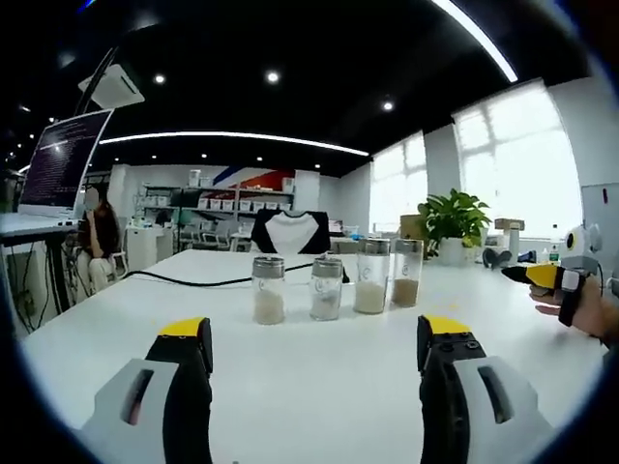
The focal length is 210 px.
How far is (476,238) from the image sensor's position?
2.488 ft

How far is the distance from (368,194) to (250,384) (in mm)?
4614

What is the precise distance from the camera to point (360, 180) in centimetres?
483.6

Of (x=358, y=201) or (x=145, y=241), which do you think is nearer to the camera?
(x=145, y=241)

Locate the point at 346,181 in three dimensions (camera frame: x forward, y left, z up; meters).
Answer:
(5.507, -0.856, 1.352)

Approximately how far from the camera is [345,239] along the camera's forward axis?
3257mm

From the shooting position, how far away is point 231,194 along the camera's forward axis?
488.2 centimetres

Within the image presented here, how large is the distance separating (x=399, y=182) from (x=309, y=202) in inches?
100.33

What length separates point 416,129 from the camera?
2933mm

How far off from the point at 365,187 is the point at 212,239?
3697mm

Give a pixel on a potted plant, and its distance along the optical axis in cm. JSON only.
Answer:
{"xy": [453, 219], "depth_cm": 79.4}

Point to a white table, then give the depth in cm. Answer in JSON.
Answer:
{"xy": [319, 377], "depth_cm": 15.0}

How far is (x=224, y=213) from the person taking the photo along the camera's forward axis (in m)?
4.719

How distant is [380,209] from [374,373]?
13.667ft

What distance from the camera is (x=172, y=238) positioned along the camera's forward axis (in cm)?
348.4

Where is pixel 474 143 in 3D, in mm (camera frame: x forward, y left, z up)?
(1892, -2090, 1139)

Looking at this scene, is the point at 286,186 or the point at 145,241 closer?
the point at 145,241

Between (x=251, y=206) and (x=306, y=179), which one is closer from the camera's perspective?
(x=251, y=206)

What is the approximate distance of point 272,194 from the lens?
16.764 feet
